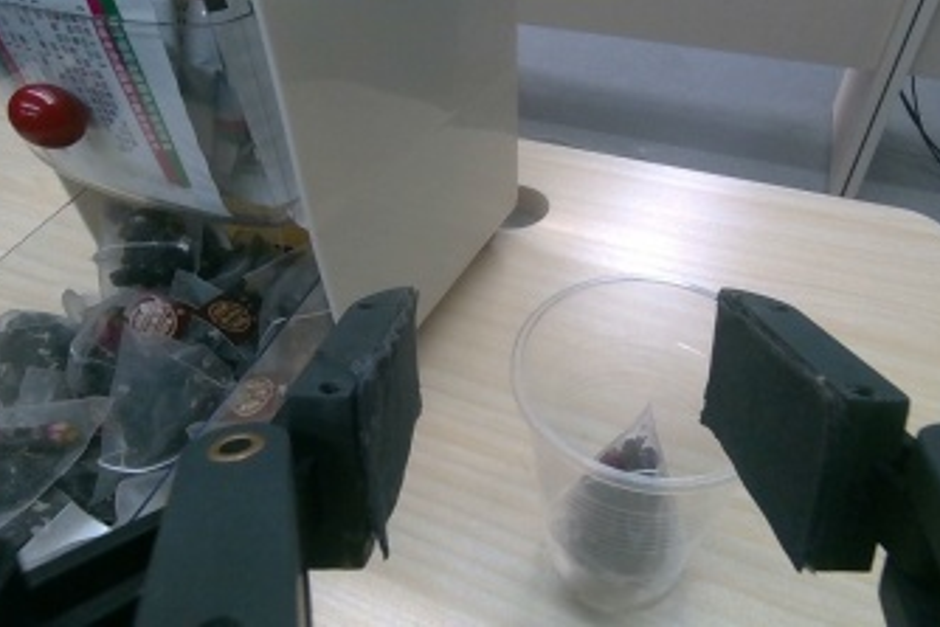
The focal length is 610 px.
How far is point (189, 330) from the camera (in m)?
0.22
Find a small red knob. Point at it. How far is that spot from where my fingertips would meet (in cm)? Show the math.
Where the fingertips would meet: at (556, 325), depth ≈ 11.2 cm
Small red knob: at (46, 113), depth ≈ 16.3 cm
Ahead = object depth - fingertip depth = 16.3 - 11.2 = 5.1 cm
Right of the fingertips ≈ -13.3 cm
Down from the fingertips ≈ -5.4 cm
Distance = √(ahead² + right² + down²) = √(5.1² + (-13.3)² + (-5.4)²) = 15.2 cm
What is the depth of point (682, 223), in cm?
36.2
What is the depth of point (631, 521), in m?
0.15
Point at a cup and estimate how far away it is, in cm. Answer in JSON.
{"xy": [614, 338], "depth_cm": 18.5}
